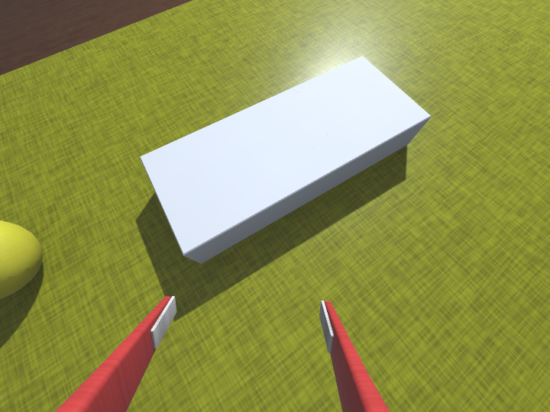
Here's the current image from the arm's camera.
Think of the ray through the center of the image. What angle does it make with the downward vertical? 22°
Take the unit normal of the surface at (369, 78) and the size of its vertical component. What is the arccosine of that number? 0°
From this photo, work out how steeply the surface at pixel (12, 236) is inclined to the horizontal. 76°
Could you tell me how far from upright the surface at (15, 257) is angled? 12°
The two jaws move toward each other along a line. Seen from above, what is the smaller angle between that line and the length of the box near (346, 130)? 33°
